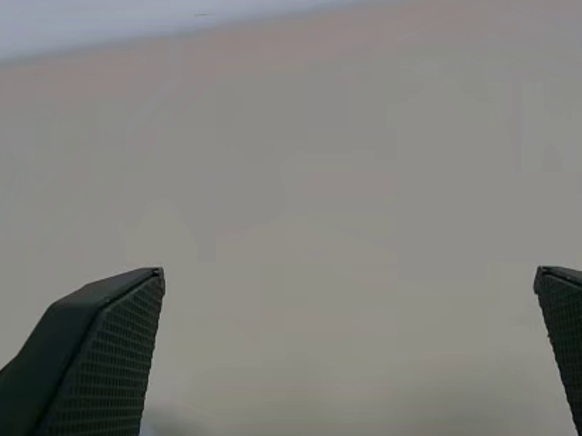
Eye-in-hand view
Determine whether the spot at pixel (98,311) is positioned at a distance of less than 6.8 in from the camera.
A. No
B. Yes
B
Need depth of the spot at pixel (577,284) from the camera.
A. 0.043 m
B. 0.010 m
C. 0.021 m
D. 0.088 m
D
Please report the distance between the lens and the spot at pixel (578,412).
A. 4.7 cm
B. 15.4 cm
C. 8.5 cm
C
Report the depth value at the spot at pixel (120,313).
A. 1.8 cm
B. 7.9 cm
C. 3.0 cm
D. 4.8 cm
B
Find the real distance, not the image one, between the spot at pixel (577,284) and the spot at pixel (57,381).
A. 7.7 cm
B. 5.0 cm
A
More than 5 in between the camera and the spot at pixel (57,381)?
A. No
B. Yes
A
